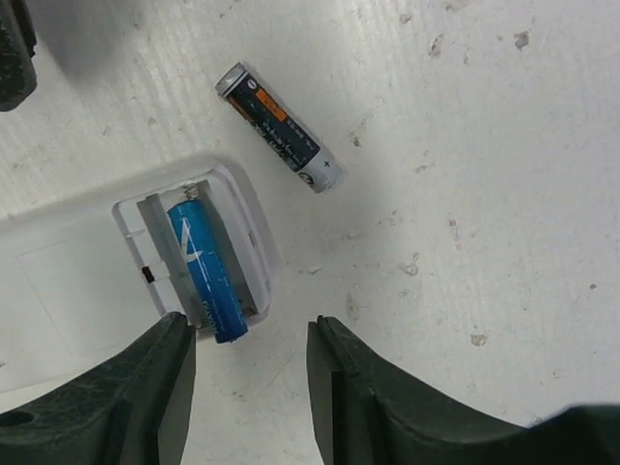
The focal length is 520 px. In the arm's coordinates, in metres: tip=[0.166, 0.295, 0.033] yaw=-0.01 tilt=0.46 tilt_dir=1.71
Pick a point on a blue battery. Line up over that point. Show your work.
Blue battery: at (188, 215)
Spot straight below the gripper: (250, 318)
Gap right in the image ≈ -0.017 m
Gap up in the image ≈ 0.030 m
Image right, in the arm's axes = (cos(yaw), sin(yaw)) = (cos(-0.01), sin(-0.01)) = (1.000, -0.010)
Image up, in the arm's axes = (-sin(yaw), cos(yaw)) = (0.010, 1.000)
Move = gap right · image right + gap up · image up = -0.017 · (1.000, -0.010) + 0.030 · (0.010, 1.000) = (-0.017, 0.030) m
Target = tip + move = (0.166, 0.295) + (-0.017, 0.030) = (0.149, 0.325) m
Length of the move = √((-0.017)² + 0.030²) = 0.034 m
Lined up before the move (within 0.02 m)? 0.034 ≥ 0.02, so no
